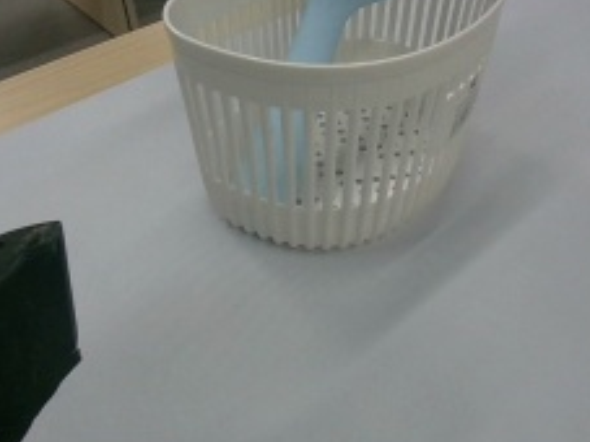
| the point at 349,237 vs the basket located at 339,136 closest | The basket located at 339,136. |
